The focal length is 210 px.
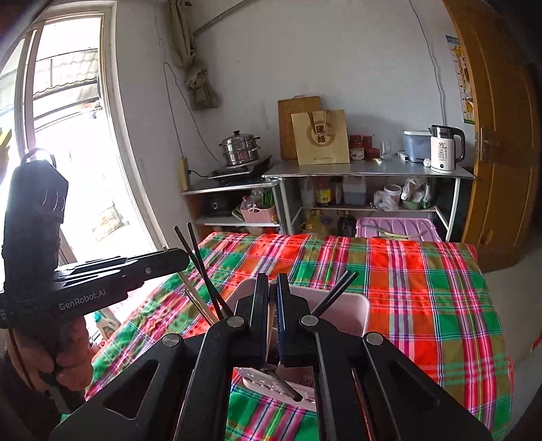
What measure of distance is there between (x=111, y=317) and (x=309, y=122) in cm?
166.5

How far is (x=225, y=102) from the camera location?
1.427 metres

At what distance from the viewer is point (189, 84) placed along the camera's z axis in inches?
49.13

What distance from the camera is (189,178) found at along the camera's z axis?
1.422 meters

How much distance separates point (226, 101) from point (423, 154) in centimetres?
146.5

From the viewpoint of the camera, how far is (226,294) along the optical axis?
0.421 meters

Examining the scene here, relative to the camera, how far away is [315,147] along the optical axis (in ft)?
3.724

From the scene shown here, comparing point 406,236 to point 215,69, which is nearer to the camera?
point 406,236

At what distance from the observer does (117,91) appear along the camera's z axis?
817 millimetres

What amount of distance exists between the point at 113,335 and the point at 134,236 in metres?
1.256

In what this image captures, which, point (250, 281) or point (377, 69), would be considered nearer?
point (250, 281)

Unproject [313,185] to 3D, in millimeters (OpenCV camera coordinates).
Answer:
(303, -287, 1394)

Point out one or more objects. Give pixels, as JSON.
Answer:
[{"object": "window", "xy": [68, 135]}, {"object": "wooden-handled utensil", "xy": [270, 322]}]

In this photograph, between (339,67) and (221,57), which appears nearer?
(339,67)

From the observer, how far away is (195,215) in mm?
1534

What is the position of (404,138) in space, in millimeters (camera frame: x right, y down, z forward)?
(829, -543, 997)

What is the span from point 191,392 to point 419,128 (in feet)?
5.205

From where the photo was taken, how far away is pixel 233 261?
51.5 centimetres
